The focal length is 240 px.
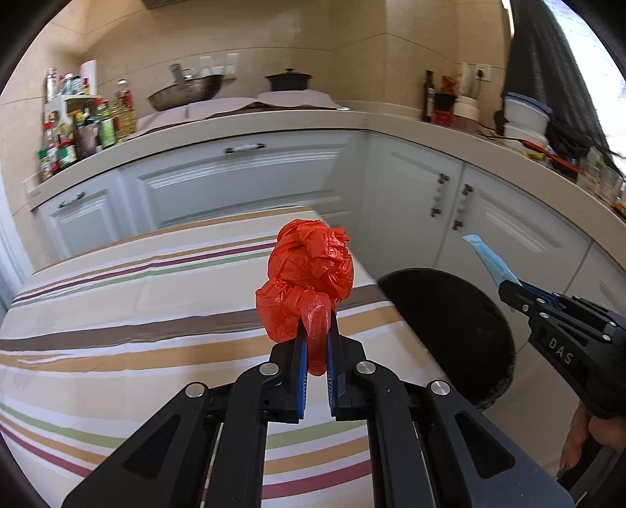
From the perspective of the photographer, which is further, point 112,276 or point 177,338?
point 112,276

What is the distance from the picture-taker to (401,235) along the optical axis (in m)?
0.73

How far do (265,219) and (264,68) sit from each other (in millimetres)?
999

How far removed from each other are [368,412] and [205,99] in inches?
37.39

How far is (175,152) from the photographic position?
0.53 m

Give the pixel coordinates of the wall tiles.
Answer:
(351, 38)

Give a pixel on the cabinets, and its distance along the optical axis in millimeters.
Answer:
(243, 184), 681 millimeters

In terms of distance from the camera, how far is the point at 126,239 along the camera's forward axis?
36.4 centimetres

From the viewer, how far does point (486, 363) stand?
1.034 ft

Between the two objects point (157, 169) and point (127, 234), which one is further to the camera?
point (127, 234)

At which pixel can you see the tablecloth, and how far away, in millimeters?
(137,313), 229 millimeters

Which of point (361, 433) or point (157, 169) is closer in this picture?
point (361, 433)

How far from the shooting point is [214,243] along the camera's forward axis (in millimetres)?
350

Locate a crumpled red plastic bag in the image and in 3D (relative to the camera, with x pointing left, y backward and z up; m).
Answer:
(309, 281), at (0.003, -0.121, -0.010)

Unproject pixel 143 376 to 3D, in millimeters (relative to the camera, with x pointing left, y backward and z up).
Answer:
(167, -167, -109)

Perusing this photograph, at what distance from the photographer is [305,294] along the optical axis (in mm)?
112

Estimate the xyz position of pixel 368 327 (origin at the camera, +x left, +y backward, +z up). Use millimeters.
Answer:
(-52, -231, -65)

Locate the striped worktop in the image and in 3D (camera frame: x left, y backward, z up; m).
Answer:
(117, 313), at (0.254, -0.224, -0.065)

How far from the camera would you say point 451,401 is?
55 mm

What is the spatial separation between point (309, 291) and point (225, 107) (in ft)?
2.32

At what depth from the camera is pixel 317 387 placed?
17.9 centimetres

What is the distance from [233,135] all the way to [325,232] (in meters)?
0.61
